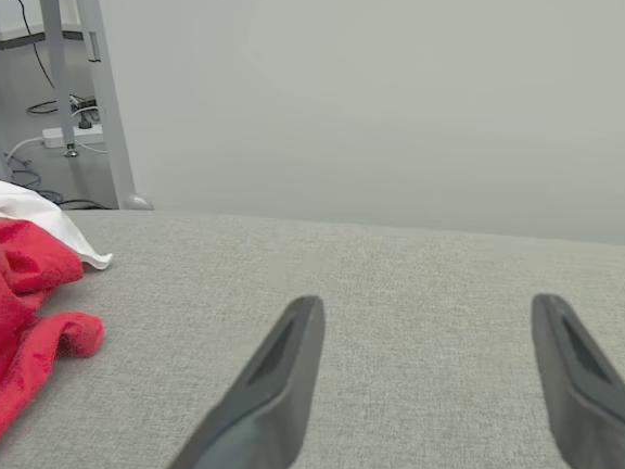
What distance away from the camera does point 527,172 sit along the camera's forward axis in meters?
0.637

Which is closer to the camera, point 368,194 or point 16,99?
point 368,194

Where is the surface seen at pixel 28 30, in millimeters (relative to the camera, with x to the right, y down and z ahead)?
(-1428, -1034, 3034)

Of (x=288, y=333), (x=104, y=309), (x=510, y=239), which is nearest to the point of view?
(x=288, y=333)

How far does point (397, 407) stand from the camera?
26.3cm

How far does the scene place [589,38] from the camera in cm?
55.1

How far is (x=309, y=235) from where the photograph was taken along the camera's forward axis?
1.470 feet

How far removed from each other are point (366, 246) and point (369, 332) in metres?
0.119

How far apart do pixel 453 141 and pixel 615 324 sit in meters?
0.371

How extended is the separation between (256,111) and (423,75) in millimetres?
212

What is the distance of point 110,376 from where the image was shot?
0.969ft

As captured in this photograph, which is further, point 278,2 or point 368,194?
point 368,194

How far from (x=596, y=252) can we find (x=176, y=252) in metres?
0.341

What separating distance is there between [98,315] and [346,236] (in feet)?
0.640

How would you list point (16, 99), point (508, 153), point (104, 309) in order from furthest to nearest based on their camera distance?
1. point (16, 99)
2. point (508, 153)
3. point (104, 309)

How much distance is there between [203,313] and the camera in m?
0.343

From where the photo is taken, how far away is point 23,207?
0.378 metres

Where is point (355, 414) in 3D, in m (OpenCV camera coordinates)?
(0.021, 0.090, 0.261)

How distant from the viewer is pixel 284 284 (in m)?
0.368

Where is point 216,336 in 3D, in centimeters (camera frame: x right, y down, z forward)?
(-5.5, 6.0, 32.2)

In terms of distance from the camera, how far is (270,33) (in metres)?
0.643

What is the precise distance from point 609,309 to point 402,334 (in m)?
0.149

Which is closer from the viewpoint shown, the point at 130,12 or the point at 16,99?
the point at 130,12
